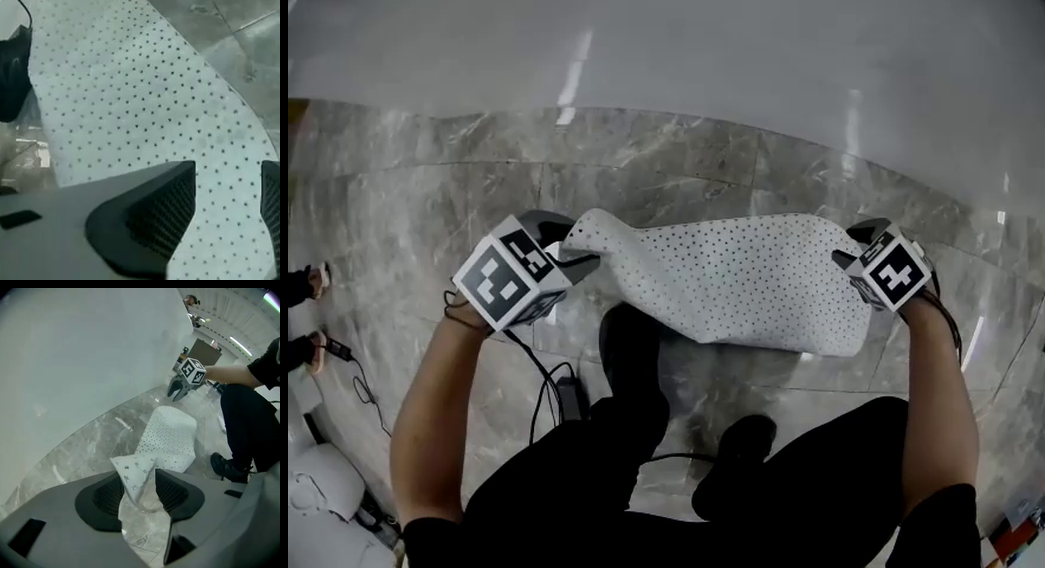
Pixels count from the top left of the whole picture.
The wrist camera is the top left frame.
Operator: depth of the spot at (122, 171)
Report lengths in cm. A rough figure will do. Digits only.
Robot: 29
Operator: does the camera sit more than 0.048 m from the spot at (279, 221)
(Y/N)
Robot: Y
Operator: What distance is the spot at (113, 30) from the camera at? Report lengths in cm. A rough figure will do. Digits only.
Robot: 32
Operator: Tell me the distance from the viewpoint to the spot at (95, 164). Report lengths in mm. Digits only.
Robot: 316
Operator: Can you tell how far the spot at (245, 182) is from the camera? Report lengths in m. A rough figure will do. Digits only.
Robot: 0.20
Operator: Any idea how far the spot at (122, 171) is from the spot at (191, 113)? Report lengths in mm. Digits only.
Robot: 127
